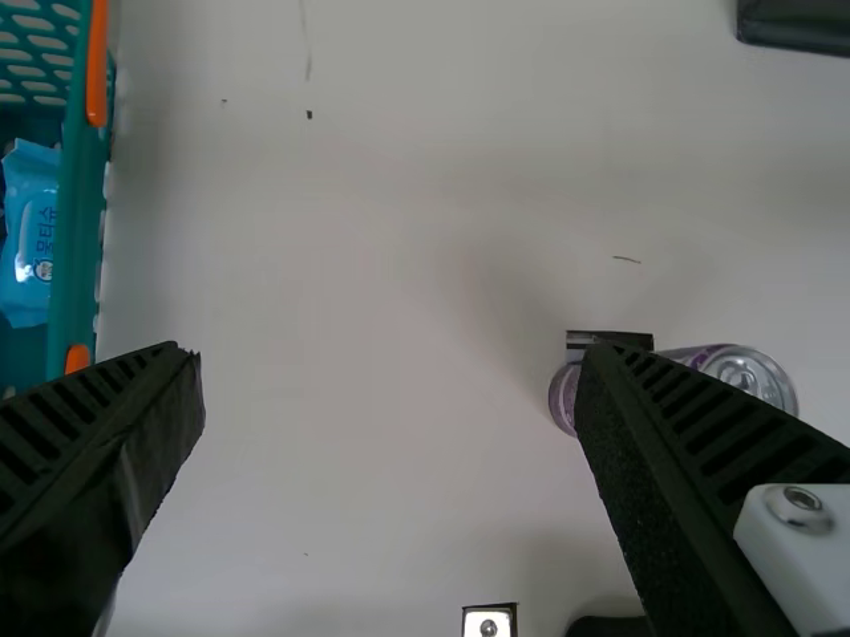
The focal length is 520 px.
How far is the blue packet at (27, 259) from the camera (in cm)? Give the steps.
True size ≈ 14.9 cm
Endpoints: (26, 327), (31, 143)
Size in pixels = sqrt((31 - 26)^2 + (327 - 143)^2) = 184 px
Depth = focal length * true size / size in pixels = 520 * 14.9 / 184 = 42.1 cm
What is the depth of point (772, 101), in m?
0.436
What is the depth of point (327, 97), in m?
0.368
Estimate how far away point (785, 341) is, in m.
0.408
